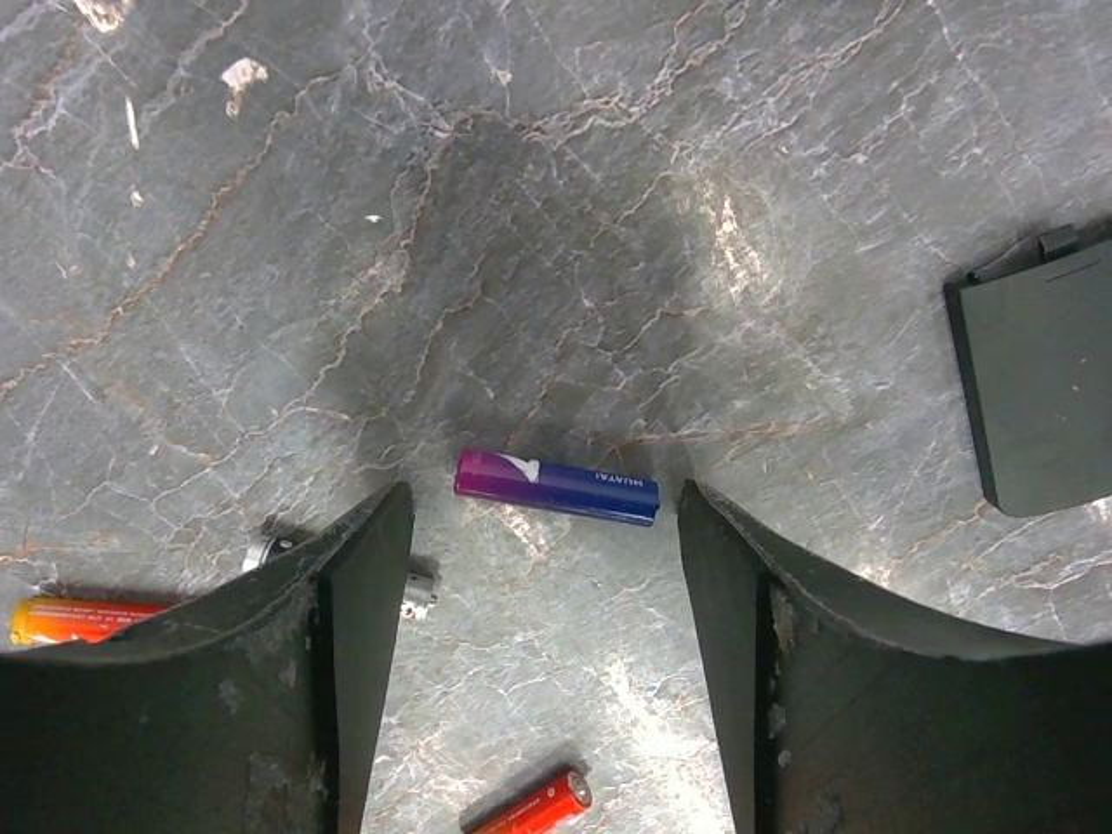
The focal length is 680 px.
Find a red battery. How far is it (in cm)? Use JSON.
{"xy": [558, 800], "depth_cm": 17.7}
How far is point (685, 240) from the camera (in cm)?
13.1
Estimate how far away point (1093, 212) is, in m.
0.13
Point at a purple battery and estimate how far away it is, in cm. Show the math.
Pixel: (492, 476)
Edge pixels: (458, 470), (658, 506)
Size in pixels = √((658 − 458)² + (506 − 470)²) = 203 px
Real size ≈ 4.3 cm
Distance = focal length × real size / size in pixels = 680 × 4.3 / 203 = 14.4 cm
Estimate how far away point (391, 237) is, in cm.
13.1
